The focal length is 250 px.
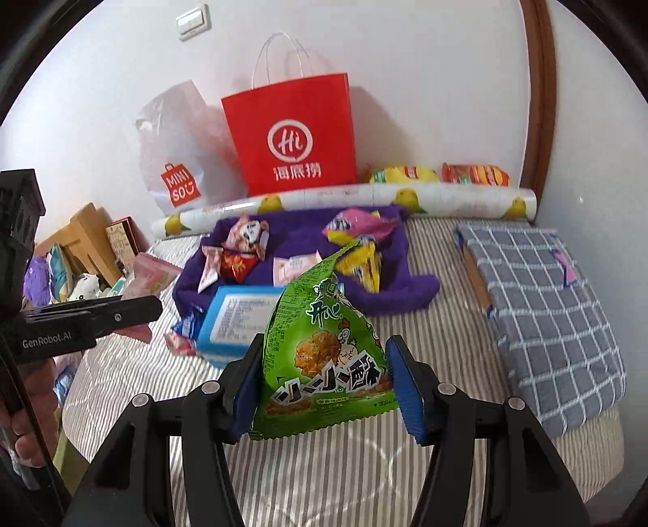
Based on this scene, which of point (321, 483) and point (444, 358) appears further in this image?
point (444, 358)

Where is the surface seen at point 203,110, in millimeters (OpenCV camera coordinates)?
(-257, -337, 377)

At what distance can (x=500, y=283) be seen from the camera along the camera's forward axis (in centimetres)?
26.2

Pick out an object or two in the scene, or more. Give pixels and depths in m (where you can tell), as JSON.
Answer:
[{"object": "blue box", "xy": [239, 316], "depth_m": 0.253}, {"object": "green triangular snack bag", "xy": [324, 357], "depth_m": 0.084}, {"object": "folded checked cloth", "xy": [543, 308]}]

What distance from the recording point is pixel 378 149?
0.52 metres

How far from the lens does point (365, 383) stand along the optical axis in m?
0.09

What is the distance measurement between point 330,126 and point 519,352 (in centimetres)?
43.7

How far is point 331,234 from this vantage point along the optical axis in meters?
0.37

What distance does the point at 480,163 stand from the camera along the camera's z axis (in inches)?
19.52

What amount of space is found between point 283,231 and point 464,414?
0.43 meters

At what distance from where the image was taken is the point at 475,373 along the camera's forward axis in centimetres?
22.9

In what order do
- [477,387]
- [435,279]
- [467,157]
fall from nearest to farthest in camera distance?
[477,387]
[435,279]
[467,157]

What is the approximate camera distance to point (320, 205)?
0.44m

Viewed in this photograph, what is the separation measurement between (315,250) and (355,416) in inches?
12.89

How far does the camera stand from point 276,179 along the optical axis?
46.9 cm

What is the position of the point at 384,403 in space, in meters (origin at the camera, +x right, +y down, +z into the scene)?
(0.025, 0.058, 0.101)

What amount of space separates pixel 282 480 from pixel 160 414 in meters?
0.19

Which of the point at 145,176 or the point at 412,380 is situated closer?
the point at 412,380
